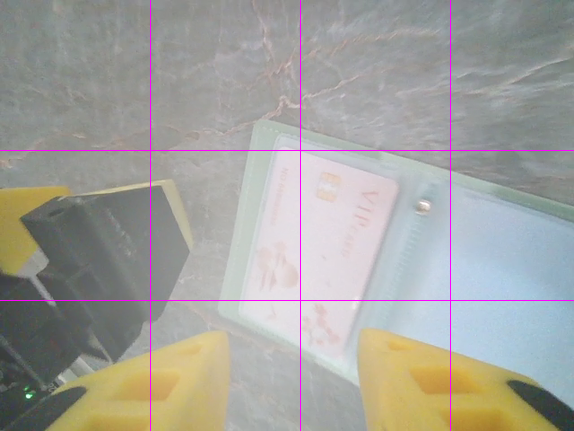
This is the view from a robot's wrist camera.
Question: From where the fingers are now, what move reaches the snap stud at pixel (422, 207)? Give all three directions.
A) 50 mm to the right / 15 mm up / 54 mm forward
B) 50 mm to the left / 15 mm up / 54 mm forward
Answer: A

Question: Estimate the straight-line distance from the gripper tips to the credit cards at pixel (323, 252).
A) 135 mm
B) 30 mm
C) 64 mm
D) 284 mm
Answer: C

